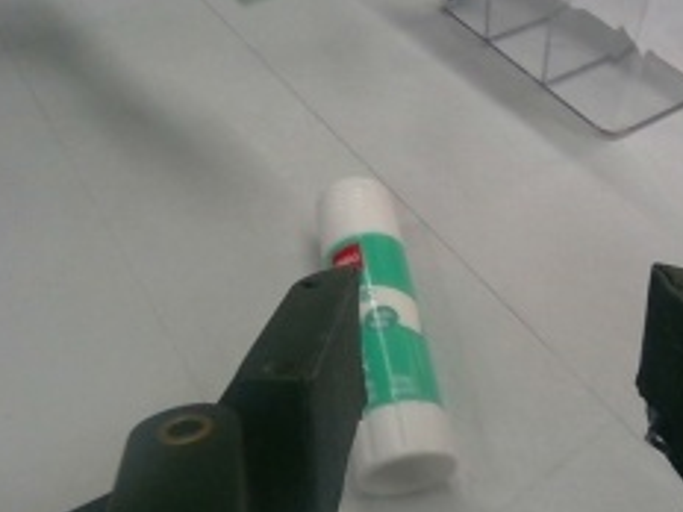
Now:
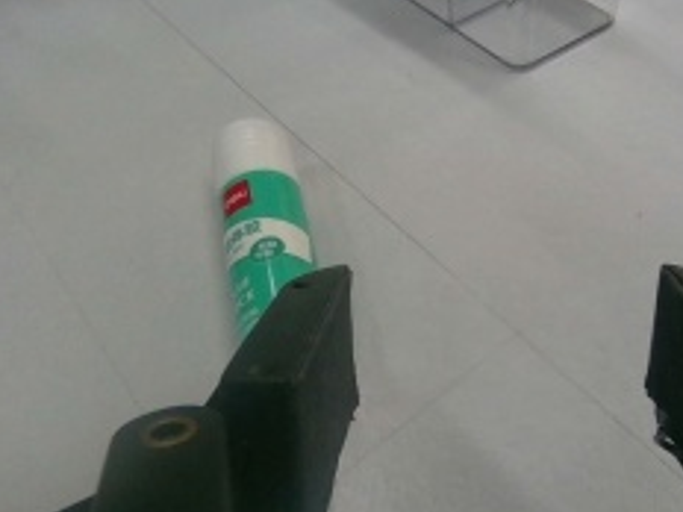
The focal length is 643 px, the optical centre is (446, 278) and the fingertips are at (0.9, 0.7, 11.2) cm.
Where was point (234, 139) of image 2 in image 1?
[342, 199]
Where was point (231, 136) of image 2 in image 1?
[339, 195]
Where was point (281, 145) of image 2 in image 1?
[386, 206]
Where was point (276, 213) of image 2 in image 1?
[388, 280]
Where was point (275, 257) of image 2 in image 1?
[389, 328]
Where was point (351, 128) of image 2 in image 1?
[447, 185]
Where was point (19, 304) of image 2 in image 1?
[119, 345]
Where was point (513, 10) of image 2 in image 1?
[606, 74]
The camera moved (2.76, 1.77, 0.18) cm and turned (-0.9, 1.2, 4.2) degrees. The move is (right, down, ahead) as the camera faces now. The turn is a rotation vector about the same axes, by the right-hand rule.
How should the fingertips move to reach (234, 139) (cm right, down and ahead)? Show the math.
Match in image 1: (342, 199)
Lens distortion: small
Without the rotation = (342, 199) rotated by (0.9, -1.2, -4.2) degrees = (322, 197)
Parallax in x = 322 - 234 = 88 px
Pixels from centre = 322 - 446 = -124 px
Depth = (focal length * move right - pixels from centre * move ahead) / parallax = (643 * 2.76 - (-124) * 0.18) / 88 = (1774.68 - (-22.32)) / 88 = 1797 / 88 = 20.4 cm
Right of the camera = (x - centre x) * depth / focal length = (234 - 446) * 20.4 / 643 = -6.7 cm
Down from the camera = (y - centre y) * depth / focal length = (139 - 278) * 20.4 / 643 = -4.4 cm
Offset = (right, down, depth) - fingertips = (-6.7, -4.4, 20.4) - (0.9, 0.7, 11.2) = (-7.6, -5.1, 9.2) cm
Between the fingers? no
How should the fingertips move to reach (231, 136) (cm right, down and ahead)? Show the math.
Match in image 1: (339, 195)
Lens distortion: small
Without the rotation = (339, 195) rotated by (0.9, -1.2, -4.2) degrees = (319, 193)
Parallax in x = 319 - 231 = 88 px
Pixels from centre = 319 - 446 = -127 px
Depth = (focal length * move right - pixels from centre * move ahead) / parallax = (643 * 2.76 - (-127) * 0.18) / 88 = (1774.68 - (-22.86)) / 88 = 1797.54 / 88 = 20.4 cm
Right of the camera = (x - centre x) * depth / focal length = (231 - 446) * 20.4 / 643 = -6.8 cm
Down from the camera = (y - centre y) * depth / focal length = (136 - 278) * 20.4 / 643 = -4.5 cm
Offset = (right, down, depth) - fingertips = (-6.8, -4.5, 20.4) - (0.9, 0.7, 11.2) = (-7.7, -5.2, 9.2) cm
Between the fingers? no
